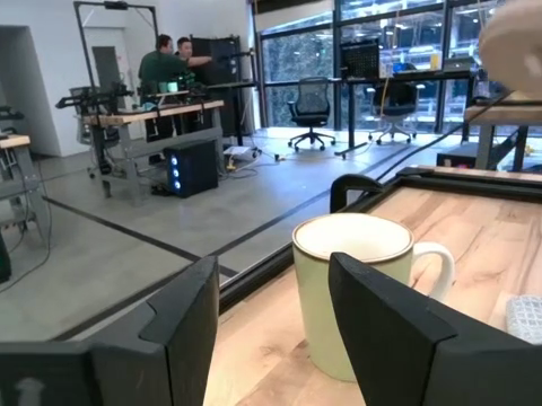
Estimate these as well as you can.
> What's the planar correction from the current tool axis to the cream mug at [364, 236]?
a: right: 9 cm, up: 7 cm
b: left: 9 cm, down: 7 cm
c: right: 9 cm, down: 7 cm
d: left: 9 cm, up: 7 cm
c: right: 9 cm, down: 7 cm
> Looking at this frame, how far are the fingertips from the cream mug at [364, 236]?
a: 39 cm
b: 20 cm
b: 20 cm
